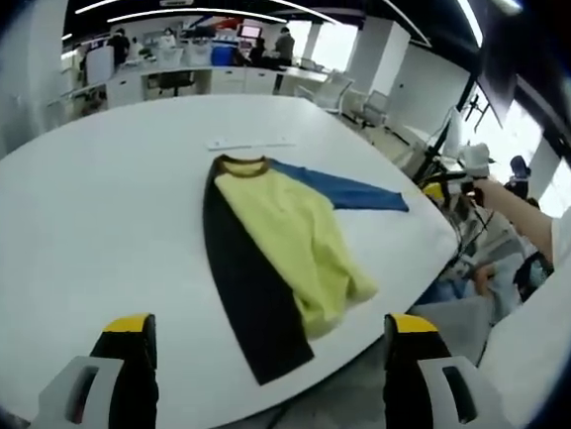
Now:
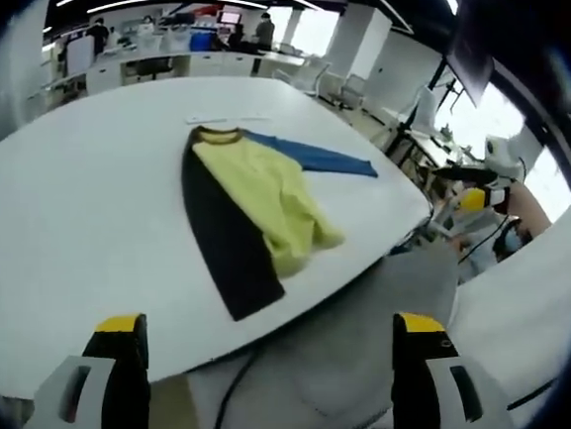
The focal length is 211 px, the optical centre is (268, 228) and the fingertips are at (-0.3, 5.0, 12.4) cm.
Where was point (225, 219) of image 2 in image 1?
[250, 270]
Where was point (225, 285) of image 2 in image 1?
[249, 344]
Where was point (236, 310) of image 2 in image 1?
[260, 373]
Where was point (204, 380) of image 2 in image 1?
out of view
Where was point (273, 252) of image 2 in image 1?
[304, 314]
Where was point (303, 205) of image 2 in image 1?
[336, 256]
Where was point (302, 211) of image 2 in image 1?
[335, 262]
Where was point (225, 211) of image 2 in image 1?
[250, 260]
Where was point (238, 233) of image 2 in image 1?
[265, 287]
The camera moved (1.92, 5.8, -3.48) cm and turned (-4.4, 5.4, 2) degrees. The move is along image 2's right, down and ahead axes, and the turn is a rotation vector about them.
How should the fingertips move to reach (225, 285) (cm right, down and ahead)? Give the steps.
In image 1: (249, 344)
Lens distortion: too large to triangulate
Depth ≈ 28.8 cm
Right of the camera ≈ -6.2 cm
Down from the camera ≈ 8.2 cm
From the fingertips = (right, down, depth) − fingertips = (-6.2, 8.2, 28.8) − (-0.3, 5.0, 12.4) = (-5.9, 3.2, 16.4) cm
Between the fingers? no
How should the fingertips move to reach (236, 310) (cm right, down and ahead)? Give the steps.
In image 1: (260, 373)
Lens distortion: too large to triangulate
Depth ≈ 27.0 cm
Right of the camera ≈ -4.4 cm
Down from the camera ≈ 11.2 cm
From the fingertips = (right, down, depth) − fingertips = (-4.4, 11.2, 27.0) − (-0.3, 5.0, 12.4) = (-4.1, 6.2, 14.6) cm
Between the fingers? no
